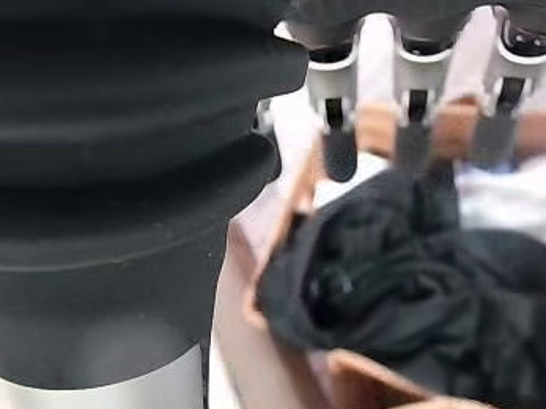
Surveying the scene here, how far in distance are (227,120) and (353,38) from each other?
0.287 feet

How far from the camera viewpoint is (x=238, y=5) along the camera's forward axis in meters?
0.065

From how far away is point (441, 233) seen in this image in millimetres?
510

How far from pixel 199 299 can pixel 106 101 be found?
40 mm

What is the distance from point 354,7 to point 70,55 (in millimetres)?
66

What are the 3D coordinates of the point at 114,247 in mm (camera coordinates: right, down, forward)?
(-18, 5, 61)

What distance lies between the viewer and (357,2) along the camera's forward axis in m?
0.104

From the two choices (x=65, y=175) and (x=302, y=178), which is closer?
(x=65, y=175)

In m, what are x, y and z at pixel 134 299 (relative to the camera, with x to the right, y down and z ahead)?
(-0.021, 0.015, 0.077)

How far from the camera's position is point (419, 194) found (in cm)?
53.7

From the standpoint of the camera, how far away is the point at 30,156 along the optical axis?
60mm

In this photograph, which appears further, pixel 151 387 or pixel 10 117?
pixel 151 387

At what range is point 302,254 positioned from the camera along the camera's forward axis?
52.5cm

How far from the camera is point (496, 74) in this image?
15.9 cm

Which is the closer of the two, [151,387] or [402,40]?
[151,387]

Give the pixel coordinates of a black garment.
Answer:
(439, 304)

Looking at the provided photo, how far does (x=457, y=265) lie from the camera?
49.0 centimetres
